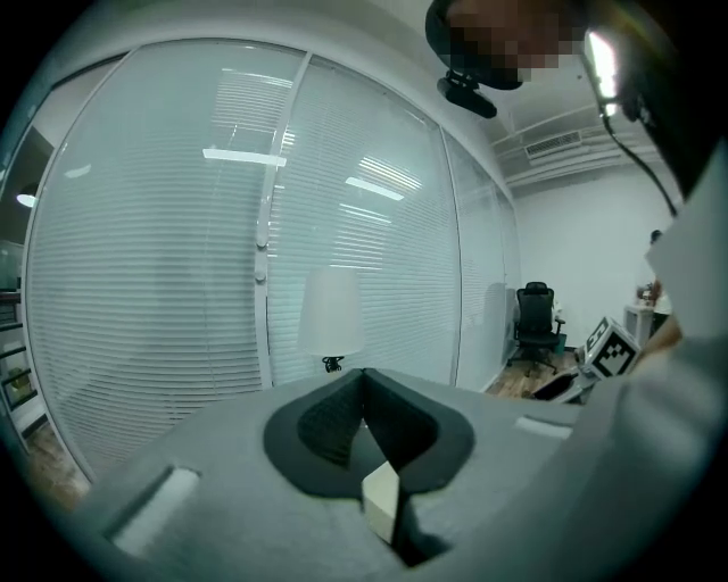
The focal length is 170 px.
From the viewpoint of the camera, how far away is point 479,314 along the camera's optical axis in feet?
3.969

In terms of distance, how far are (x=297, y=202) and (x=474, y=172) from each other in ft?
5.863

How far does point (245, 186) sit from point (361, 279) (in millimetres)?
502

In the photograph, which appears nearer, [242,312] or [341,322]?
[341,322]

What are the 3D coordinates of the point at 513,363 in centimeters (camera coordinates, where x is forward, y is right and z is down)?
(181.2, 209.6, 105.0)

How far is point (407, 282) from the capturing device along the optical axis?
2.521ft

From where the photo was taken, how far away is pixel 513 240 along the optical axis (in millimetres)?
1984

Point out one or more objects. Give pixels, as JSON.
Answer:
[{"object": "office chair", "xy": [536, 318]}]

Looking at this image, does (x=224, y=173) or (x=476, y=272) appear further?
(x=476, y=272)

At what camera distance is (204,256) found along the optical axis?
0.374 m

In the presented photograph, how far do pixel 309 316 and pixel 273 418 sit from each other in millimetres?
288

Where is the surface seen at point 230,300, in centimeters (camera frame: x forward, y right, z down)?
(41.5, -37.5, 3.6)

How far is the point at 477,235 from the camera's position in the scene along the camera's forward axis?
121.1cm

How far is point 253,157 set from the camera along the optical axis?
42.6 cm

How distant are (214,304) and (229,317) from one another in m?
0.057

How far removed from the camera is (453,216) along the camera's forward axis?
1.016 m

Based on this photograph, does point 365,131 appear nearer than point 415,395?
No

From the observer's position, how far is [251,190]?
437mm
